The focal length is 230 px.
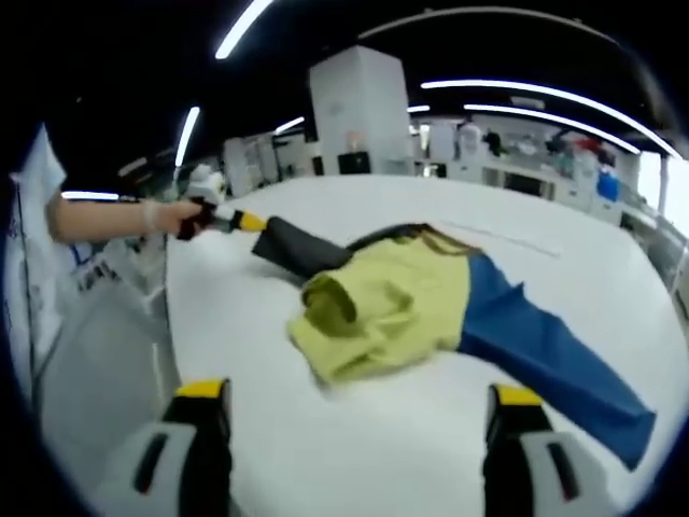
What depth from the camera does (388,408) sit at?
165 mm

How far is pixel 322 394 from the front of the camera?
0.604ft

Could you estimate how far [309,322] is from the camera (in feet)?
0.83

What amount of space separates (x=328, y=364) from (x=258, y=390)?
0.08 meters

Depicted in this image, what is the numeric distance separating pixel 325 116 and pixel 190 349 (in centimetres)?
337.0

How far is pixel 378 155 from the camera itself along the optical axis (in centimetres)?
257.9

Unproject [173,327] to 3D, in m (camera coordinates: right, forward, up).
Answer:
(-0.301, 0.281, -0.084)

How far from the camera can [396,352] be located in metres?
0.21

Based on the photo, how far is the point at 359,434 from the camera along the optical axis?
148 mm

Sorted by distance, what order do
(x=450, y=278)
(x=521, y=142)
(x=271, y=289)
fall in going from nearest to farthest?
1. (x=450, y=278)
2. (x=271, y=289)
3. (x=521, y=142)

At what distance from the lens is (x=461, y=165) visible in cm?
196.1

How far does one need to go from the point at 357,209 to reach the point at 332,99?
286.4 cm

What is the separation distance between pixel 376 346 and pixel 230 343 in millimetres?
182

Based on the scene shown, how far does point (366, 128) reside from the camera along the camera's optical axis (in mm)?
2368

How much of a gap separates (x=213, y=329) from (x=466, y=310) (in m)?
0.34

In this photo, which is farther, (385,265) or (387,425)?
(385,265)

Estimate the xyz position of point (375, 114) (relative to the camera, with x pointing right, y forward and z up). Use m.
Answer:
(0.264, 2.321, 2.072)

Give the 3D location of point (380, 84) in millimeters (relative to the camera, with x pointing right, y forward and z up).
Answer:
(349, 2180, 2577)

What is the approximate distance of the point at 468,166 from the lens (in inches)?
75.25

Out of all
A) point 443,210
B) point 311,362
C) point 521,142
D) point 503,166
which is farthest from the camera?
point 521,142

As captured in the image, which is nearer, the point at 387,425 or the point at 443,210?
the point at 387,425

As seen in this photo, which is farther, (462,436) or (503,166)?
(503,166)

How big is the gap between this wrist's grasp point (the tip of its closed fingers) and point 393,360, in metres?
0.08

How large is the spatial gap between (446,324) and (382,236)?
0.23 meters

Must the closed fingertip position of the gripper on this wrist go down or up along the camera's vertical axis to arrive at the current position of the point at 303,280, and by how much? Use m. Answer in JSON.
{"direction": "up", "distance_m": 0.050}

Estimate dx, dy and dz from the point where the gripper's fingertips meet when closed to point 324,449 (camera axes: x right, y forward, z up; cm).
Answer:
(-3.5, 1.1, -7.9)

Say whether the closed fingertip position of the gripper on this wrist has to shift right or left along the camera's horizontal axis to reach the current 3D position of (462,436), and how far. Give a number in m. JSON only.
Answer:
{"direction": "right", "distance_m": 0.073}
